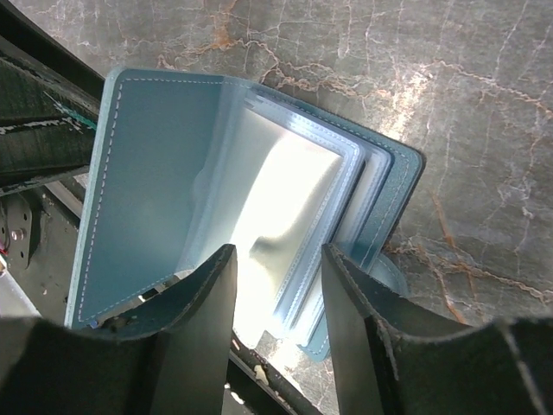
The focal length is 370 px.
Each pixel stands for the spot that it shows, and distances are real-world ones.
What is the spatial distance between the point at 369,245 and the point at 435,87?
62mm

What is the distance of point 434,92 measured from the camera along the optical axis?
0.418 ft

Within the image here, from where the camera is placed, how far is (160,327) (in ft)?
0.231

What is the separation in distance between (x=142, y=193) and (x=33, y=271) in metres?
0.256

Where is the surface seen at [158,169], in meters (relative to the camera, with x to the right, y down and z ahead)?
(-0.047, -0.015, 0.149)

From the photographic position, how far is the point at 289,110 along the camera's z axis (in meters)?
0.156

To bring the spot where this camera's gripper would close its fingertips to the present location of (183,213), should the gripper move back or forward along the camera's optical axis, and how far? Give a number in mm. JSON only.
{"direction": "forward", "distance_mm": 23}

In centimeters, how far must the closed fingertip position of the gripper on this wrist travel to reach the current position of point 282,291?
2.6

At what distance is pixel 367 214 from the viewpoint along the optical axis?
0.144 m

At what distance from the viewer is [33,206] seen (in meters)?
0.314

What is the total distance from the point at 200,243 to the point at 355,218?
0.082 meters

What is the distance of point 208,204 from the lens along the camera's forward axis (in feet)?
0.596

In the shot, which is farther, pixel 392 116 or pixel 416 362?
pixel 392 116

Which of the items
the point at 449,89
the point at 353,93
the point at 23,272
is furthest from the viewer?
the point at 23,272

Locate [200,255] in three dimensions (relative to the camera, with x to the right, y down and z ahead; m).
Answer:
(-0.039, 0.025, 0.192)

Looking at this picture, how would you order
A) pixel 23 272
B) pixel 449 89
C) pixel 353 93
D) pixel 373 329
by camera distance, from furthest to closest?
1. pixel 23 272
2. pixel 353 93
3. pixel 449 89
4. pixel 373 329

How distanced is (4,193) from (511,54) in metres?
0.189

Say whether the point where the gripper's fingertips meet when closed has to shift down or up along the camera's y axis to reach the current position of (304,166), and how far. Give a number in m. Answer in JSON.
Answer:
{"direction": "up", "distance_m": 0.034}

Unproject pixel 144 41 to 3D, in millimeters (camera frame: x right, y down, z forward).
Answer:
(-74, -93, 211)

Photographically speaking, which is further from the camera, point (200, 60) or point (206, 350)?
point (200, 60)

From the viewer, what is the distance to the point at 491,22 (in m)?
0.115

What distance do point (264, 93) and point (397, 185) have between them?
0.235 ft

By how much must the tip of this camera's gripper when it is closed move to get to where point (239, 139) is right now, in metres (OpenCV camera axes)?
(-0.018, -0.048, 0.020)

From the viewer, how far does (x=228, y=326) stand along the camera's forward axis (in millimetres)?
120

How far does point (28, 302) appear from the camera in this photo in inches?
14.07

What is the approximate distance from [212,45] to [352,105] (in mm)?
82

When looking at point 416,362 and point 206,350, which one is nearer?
point 416,362
